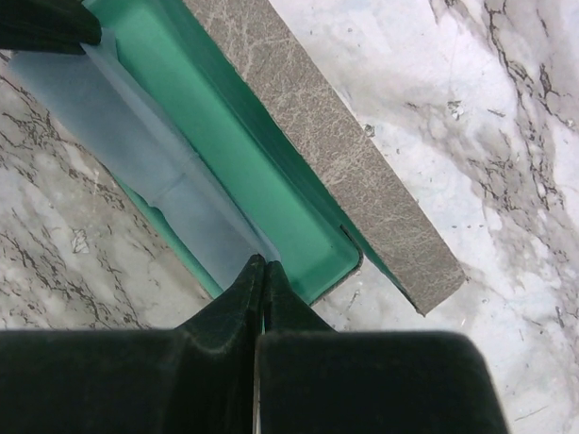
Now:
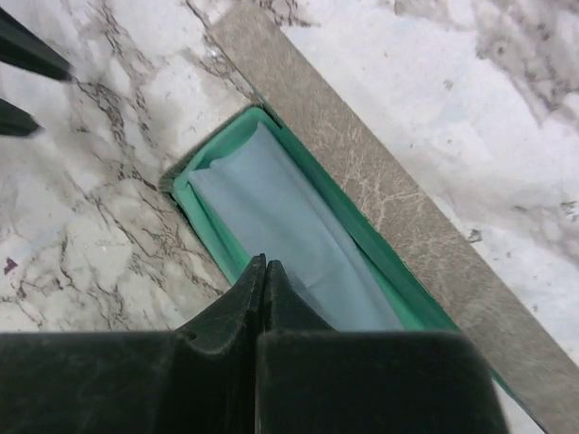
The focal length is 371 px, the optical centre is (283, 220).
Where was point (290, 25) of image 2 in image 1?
out of view
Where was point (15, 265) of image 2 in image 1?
out of view
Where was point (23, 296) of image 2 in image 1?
out of view
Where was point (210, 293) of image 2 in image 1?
[91, 189]
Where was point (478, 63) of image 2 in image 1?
out of view
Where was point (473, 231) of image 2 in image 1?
[367, 126]
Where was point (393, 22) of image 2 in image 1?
out of view
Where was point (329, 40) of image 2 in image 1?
out of view
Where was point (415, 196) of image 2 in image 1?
[285, 42]
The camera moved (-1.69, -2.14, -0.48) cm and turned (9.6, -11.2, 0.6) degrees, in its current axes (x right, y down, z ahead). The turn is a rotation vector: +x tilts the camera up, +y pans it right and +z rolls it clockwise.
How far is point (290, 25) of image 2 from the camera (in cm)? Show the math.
Match in image 1: out of view, so can't triangulate
Estimated depth ≈ 19.1 cm
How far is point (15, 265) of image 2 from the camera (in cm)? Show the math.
Match in image 1: out of view, so can't triangulate
Estimated depth ≈ 20.3 cm
